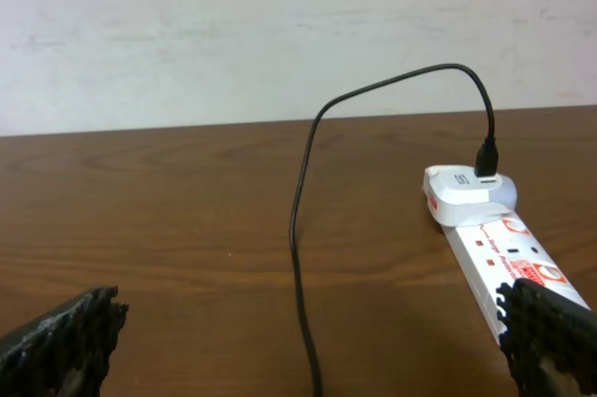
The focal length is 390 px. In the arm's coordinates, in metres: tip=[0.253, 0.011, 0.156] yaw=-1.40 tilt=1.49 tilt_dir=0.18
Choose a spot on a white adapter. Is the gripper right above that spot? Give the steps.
White adapter: at (501, 254)
Going straight down, the gripper lands: below the image
Offset right in the image ≈ 0.144 m
Offset up in the image ≈ 0.169 m
Image right, in the arm's axes = (cos(yaw), sin(yaw)) = (cos(-1.40), sin(-1.40)) = (0.170, -0.985)
Image up, in the arm's axes = (-sin(yaw), cos(yaw)) = (0.985, 0.170)
Move = offset right × image right + offset up × image up = 0.144 × (0.170, -0.985) + 0.169 × (0.985, 0.170) = (0.191, -0.113) m
Target = tip + move = (0.253, 0.011) + (0.191, -0.113) = (0.444, -0.102) m
Length of the move = √(0.191² + (-0.113)²) = 0.222 m
Lined up (within 0.02 m)? 0.222 ≥ 0.02, so no
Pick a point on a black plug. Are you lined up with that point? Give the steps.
Black plug: at (488, 155)
Going straight down, the gripper lands: below the image
Offset right in the image ≈ 0.151 m
Offset up in the image ≈ 0.233 m
Image right, in the arm's axes = (cos(yaw), sin(yaw)) = (cos(-1.40), sin(-1.40)) = (0.170, -0.985)
Image up, in the arm's axes = (-sin(yaw), cos(yaw)) = (0.985, 0.170)
Move = offset right × image right + offset up × image up = 0.151 × (0.170, -0.985) + 0.233 × (0.985, 0.170) = (0.255, -0.109) m
Target = tip + move = (0.253, 0.011) + (0.255, -0.109) = (0.508, -0.098) m
Length of the move = √(0.255² + (-0.109)²) = 0.277 m
Lined up (within 0.02 m)? 0.277 ≥ 0.02, so no
